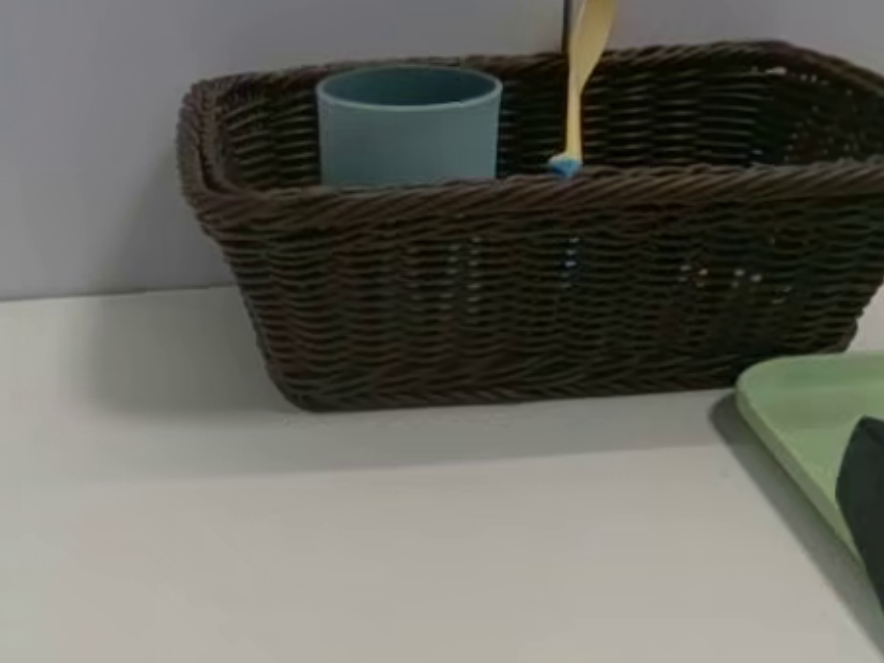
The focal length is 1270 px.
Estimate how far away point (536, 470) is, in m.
0.462
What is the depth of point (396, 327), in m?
0.482
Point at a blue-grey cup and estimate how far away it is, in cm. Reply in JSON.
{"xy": [405, 114], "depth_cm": 45.7}
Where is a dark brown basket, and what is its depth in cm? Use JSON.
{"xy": [529, 284], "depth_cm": 47.0}
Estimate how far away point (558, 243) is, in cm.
45.5
